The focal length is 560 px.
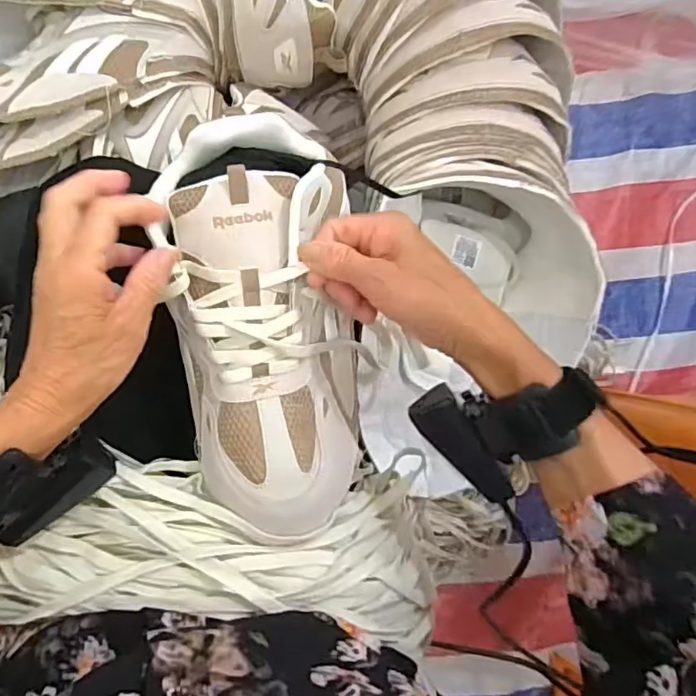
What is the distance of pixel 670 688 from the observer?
29.5cm

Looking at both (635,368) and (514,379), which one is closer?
(514,379)

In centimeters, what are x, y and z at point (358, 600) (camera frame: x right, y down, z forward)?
(0.0, 14.4, 35.5)

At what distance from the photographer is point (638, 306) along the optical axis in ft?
2.539

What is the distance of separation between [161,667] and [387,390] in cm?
27.9

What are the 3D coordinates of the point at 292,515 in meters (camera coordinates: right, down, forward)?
(-0.038, 0.097, 0.346)

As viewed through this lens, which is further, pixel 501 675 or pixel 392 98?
pixel 501 675

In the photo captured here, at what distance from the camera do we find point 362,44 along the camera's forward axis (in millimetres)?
461

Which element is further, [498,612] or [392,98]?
[498,612]

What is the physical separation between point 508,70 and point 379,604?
0.404 m

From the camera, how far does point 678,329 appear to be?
783 millimetres

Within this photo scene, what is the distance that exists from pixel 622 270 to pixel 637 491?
52.3cm

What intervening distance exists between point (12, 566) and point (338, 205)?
305mm

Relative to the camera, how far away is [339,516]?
374mm

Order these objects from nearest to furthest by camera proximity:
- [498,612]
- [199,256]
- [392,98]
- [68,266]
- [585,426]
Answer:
[68,266]
[585,426]
[199,256]
[392,98]
[498,612]

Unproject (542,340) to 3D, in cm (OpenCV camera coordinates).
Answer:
(15.1, -1.1, 50.2)

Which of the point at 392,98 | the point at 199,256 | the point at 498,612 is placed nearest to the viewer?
the point at 199,256

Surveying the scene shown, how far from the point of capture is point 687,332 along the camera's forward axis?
781mm

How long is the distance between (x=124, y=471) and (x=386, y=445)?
223mm

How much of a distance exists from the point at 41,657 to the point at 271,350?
0.696 ft

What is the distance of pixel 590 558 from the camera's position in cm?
33.1

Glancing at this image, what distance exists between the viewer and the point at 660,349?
2.538 ft

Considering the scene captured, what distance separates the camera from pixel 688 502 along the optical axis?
316 mm
